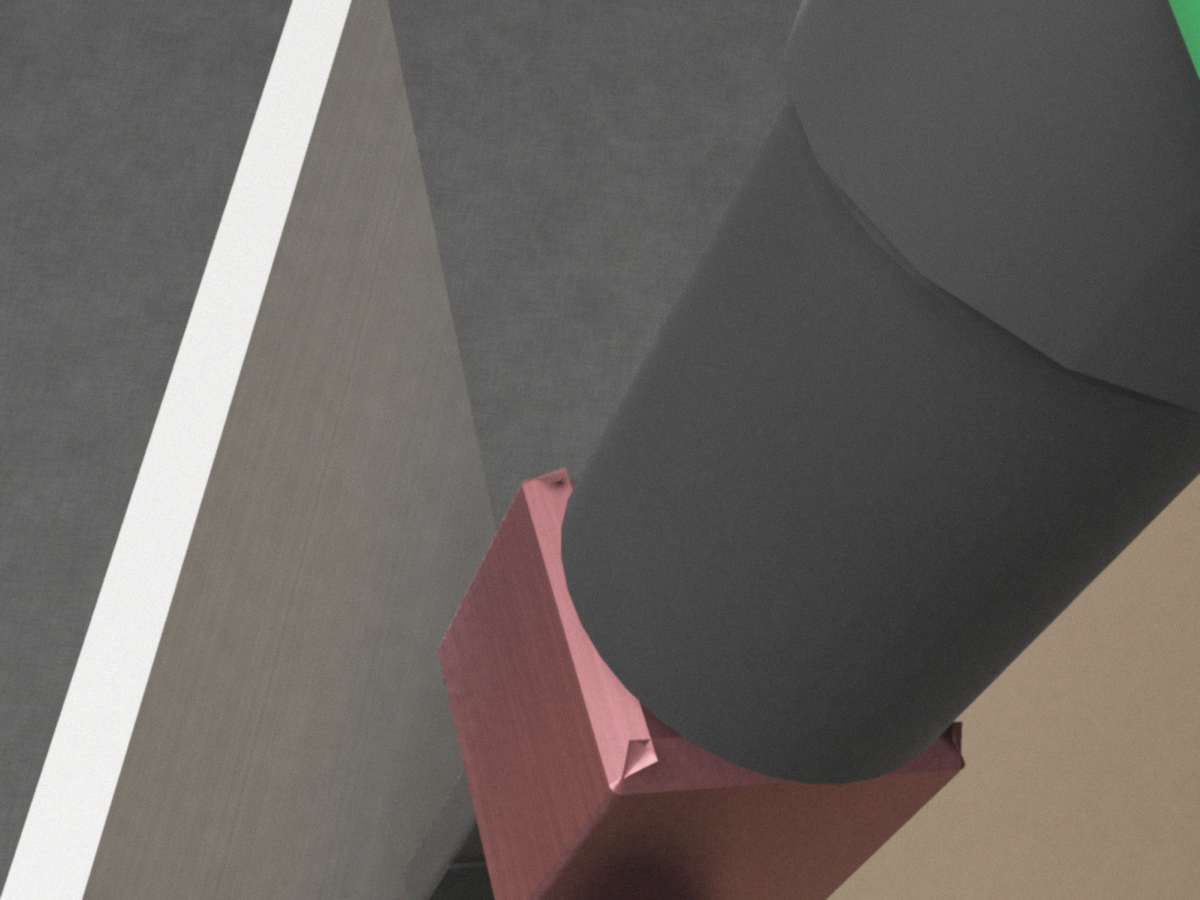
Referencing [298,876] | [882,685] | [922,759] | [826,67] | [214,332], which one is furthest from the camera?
[298,876]

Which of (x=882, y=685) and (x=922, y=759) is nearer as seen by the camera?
(x=882, y=685)

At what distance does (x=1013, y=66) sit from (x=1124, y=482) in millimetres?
45

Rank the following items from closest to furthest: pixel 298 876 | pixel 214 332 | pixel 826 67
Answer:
pixel 826 67, pixel 214 332, pixel 298 876

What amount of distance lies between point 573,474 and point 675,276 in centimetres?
28.2

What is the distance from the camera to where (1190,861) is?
630 mm

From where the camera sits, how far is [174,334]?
1.705m

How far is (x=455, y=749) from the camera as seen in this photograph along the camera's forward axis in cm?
89.1

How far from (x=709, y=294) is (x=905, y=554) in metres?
0.034

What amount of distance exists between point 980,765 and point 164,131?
1.491m

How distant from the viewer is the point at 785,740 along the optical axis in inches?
6.80

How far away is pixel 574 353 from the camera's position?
1676 millimetres

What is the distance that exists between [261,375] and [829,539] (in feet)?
1.112

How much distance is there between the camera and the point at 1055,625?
2.244ft

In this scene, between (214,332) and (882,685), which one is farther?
(214,332)

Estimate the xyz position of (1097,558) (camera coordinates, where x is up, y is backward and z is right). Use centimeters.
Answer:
(-1.1, -15.4, 5.1)

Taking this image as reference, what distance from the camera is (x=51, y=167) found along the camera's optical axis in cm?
183.1

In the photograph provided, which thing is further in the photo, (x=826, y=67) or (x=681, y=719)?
(x=681, y=719)

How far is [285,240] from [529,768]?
307 millimetres

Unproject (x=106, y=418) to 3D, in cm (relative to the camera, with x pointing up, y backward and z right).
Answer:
(3.5, -165.2, -54.5)

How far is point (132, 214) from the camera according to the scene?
5.878ft

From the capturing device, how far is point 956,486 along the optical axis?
0.465 ft

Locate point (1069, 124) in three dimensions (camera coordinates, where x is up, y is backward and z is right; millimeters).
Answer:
(25, -115, 36)
